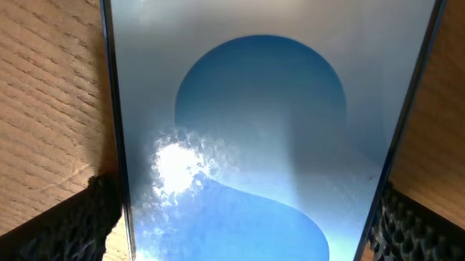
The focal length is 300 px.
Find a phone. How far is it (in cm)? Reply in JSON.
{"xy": [269, 25], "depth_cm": 7.4}
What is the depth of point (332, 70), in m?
0.079
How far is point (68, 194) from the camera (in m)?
0.096
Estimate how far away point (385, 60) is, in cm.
7.8
